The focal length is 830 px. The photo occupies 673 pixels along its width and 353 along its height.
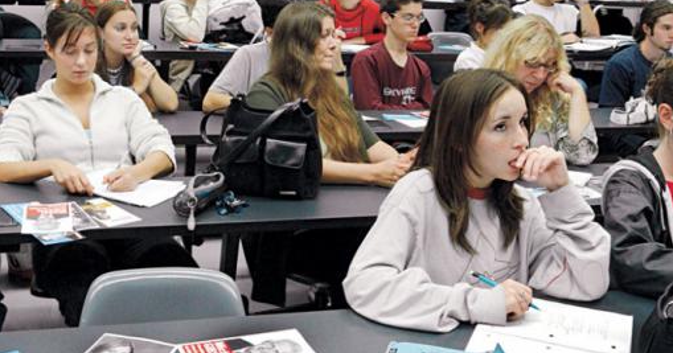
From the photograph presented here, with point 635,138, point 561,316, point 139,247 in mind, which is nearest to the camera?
point 561,316

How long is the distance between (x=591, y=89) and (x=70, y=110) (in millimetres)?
4788

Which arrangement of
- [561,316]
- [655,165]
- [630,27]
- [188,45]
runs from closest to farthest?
[561,316] → [655,165] → [188,45] → [630,27]

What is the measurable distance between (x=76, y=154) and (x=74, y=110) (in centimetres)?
16

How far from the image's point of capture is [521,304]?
6.04ft

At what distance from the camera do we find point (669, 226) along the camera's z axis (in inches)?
88.0

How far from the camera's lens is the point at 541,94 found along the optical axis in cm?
345

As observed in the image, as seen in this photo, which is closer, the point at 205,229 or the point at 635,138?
the point at 205,229

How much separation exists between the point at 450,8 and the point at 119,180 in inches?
225

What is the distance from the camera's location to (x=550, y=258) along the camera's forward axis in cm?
209

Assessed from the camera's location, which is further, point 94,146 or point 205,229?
point 94,146

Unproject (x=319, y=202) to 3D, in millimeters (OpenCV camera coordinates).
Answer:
(-57, 86, 2724)

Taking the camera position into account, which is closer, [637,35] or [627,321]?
[627,321]

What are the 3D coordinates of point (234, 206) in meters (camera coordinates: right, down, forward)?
(-0.32, 0.10, 2.60)

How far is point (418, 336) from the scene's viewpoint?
1790 mm

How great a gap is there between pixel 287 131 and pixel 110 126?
2.41ft

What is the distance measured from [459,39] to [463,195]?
14.6ft

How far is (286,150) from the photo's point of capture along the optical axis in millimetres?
2684

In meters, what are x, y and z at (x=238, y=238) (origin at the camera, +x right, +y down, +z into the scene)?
(-0.39, 0.25, 3.28)

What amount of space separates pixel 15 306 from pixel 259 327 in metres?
1.96

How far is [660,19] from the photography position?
4.59 meters

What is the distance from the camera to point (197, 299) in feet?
6.48
